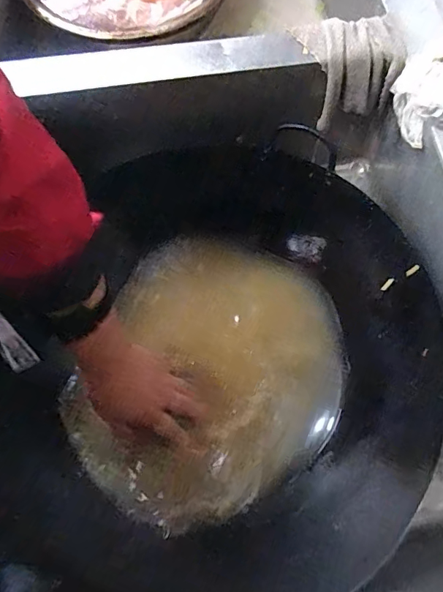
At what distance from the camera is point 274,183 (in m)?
0.607

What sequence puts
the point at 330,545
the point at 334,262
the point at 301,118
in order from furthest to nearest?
1. the point at 334,262
2. the point at 301,118
3. the point at 330,545

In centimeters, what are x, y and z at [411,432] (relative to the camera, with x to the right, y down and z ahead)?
(21.1, 14.6, 52.2)

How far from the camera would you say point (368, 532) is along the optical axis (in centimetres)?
48.2

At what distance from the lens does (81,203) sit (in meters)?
0.432

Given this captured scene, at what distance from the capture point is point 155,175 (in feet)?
2.025

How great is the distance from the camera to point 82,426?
1.977 feet

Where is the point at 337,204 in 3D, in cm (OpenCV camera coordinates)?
(15.2, -12.0, 58.7)

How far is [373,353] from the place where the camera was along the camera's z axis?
58.2 centimetres

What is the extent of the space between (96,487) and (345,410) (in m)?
0.287

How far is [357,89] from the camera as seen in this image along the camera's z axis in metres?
0.507

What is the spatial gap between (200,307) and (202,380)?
92 mm

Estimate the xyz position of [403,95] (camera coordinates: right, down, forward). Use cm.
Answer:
(21.1, -23.3, 49.4)

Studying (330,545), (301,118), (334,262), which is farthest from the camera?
(334,262)

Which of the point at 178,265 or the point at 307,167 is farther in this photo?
the point at 178,265

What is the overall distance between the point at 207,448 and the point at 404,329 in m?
0.274

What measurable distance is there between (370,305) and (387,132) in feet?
0.761

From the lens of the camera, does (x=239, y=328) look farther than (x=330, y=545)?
Yes

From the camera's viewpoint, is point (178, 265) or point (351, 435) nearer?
point (351, 435)

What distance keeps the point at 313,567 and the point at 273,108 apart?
483mm

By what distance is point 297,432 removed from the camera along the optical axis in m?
0.599

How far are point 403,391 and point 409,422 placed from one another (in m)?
0.034

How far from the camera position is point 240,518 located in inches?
22.03
